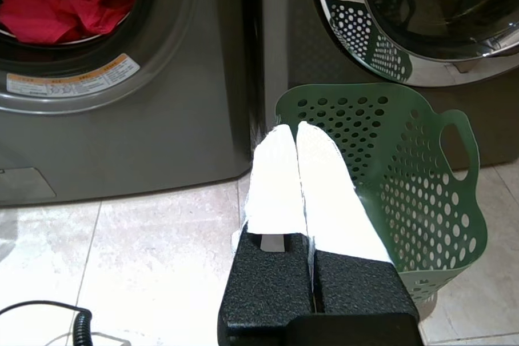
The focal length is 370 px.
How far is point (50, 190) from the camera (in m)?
0.828
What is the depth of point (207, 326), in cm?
69.2
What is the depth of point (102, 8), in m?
0.691
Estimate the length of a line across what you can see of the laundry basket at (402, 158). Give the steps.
Actual span ≈ 36.1 cm
Edge pixels: (347, 84), (477, 258)
Apparent span = sqrt((477 - 347)^2 + (258 - 84)^2) = 217 px
